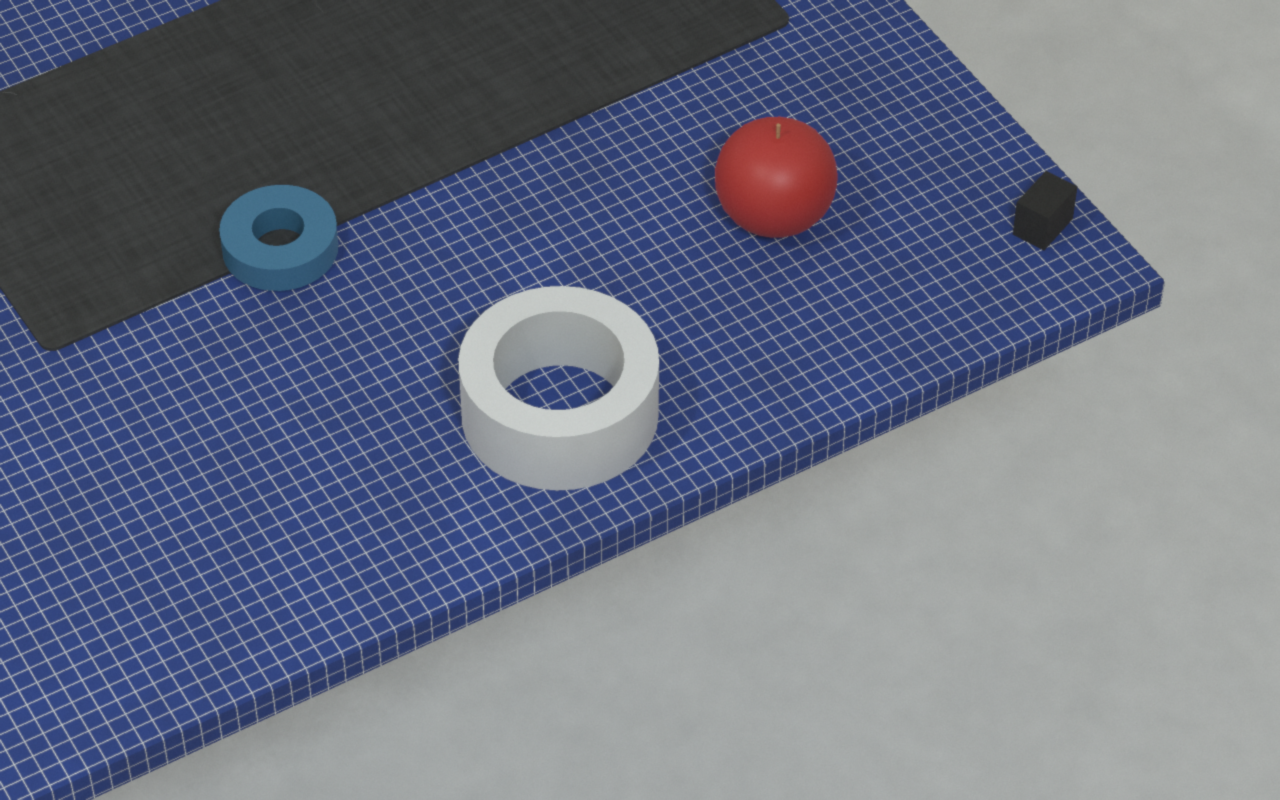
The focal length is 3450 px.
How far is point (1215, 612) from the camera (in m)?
2.875
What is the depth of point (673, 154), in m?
2.170
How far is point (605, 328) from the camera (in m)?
2.013
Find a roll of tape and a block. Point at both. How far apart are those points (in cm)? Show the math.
Roll of tape: at (282, 259), depth ~ 208.1 cm
Block: at (1044, 210), depth ~ 209.9 cm
Gap across the image ~ 46.3 cm
Depth gap = 209.9 - 208.1 = 1.8 cm
Distance = sqrt(gap across the image**2 + depth gap**2) = sqrt(46.3**2 + 1.8**2) = 46.3 cm
